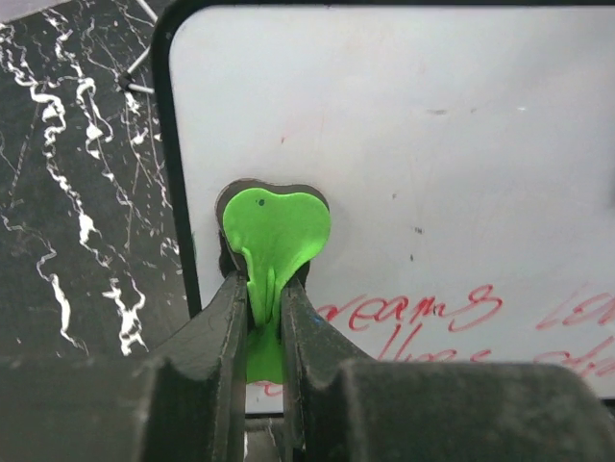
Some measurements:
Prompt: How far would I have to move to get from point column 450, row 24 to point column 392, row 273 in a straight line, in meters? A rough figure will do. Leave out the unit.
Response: 0.09

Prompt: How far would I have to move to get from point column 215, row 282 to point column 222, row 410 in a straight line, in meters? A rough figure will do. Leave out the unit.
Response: 0.10

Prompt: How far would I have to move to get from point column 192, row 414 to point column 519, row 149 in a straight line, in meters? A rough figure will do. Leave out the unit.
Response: 0.14

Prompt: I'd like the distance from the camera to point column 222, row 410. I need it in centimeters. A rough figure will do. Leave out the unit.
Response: 7

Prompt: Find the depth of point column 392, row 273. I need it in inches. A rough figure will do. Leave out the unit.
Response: 7

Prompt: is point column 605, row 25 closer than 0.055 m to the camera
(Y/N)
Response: N

